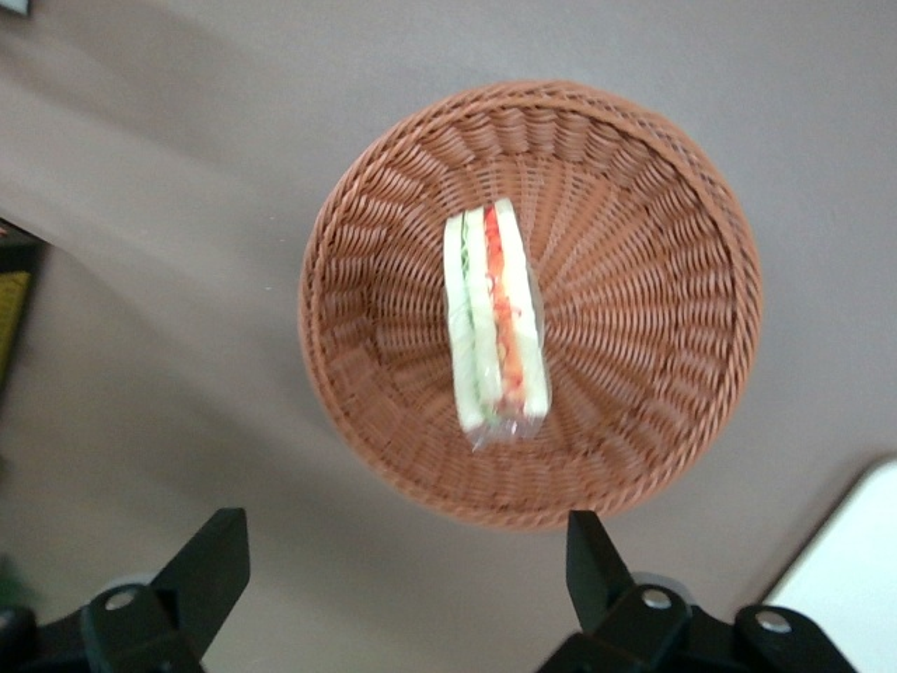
L/R of the sandwich w.r.t. gripper: right
left or right from the fingertips to the reddish-brown wicker basket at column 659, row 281: right
the cream tray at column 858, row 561 side relative to gripper (left/right): right
TCP to the sandwich along tool axis (cm): 15.6
the cream tray observed depth (cm): 42.5
the reddish-brown wicker basket vertical alignment error from the gripper axis, hand camera (cm; count down as positive): -5.9
the reddish-brown wicker basket ahead of fingertips along the gripper's axis (cm): 22.3
